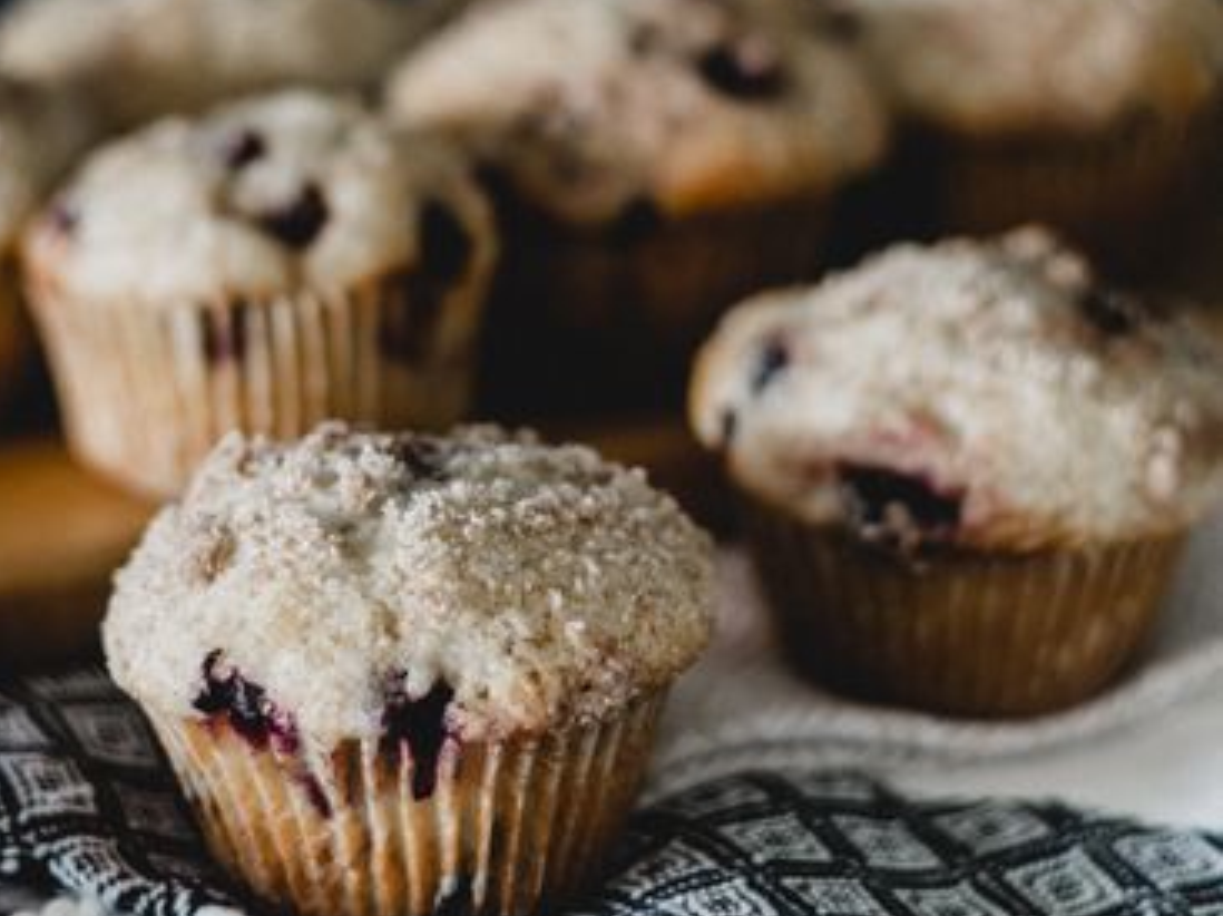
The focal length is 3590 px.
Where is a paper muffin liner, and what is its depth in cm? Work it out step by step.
Position in the image: (419, 824)
Endpoints: (205, 830), (626, 810)
Span in the image = sqrt((626 - 205)^2 + (830 - 810)^2) = 421 px
Physical span: about 5.5 cm
Distance from the camera = focal length * physical span / span in the image = 3590 * 5.5 / 421 = 46.9 cm
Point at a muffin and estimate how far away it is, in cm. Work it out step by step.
Position in the image: (412, 666)
Endpoints: (118, 680), (706, 640)
Span in the image = sqrt((706 - 118)^2 + (680 - 640)^2) = 589 px
Physical span: about 7.6 cm
Distance from the camera = focal length * physical span / span in the image = 3590 * 7.6 / 589 = 46.3 cm
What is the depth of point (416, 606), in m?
0.453
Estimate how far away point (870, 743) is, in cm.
52.3
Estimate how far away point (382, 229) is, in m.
0.546
